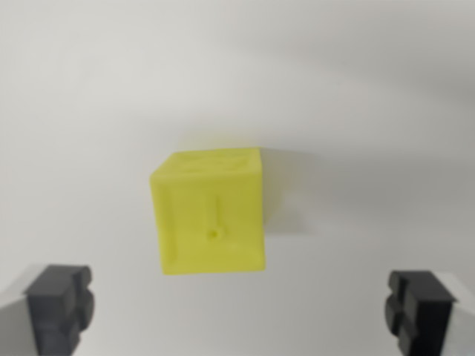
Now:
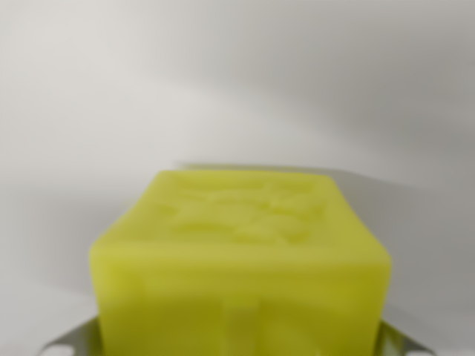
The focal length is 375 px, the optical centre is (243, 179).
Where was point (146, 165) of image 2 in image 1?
[162, 153]
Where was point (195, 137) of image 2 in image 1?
[187, 136]
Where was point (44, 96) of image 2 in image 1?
[105, 121]
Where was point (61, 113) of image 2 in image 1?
[115, 129]
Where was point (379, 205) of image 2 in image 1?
[293, 165]
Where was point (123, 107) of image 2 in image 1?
[147, 123]
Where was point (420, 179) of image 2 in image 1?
[313, 148]
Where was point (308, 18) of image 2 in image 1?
[239, 68]
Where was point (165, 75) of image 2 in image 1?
[168, 104]
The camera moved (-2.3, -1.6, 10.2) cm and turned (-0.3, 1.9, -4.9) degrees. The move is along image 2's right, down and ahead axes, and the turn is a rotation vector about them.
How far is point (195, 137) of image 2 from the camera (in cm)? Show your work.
Same point in image 1: (187, 136)
Lens distortion: small
Corrected for the turn = (187, 136) rotated by (0.3, -1.9, 4.9) degrees = (178, 129)
Shift in x = 178 − 195 = -17 px
Pixels from centre = 178 − 243 = -65 px
Depth = (focal length × move right − pixels from centre × move ahead) / shift = (375 × (-2.3) − (-65) × 10.2) / (-17) = (-862.5 − (-663)) / (-17) = -199.5 / (-17) = 11.7 cm
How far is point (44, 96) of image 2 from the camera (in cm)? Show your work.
Same point in image 1: (105, 121)
Lens distortion: small
Corrected for the turn = (105, 121) rotated by (0.3, -1.9, 4.9) degrees = (96, 106)
Shift in x = 96 − 44 = 52 px
Pixels from centre = 96 − 243 = -147 px
Depth = (focal length × move right − pixels from centre × move ahead) / shift = (375 × (-2.3) − (-147) × 10.2) / 52 = (-862.5 − (-1499.4)) / 52 = 636.9 / 52 = 12.2 cm
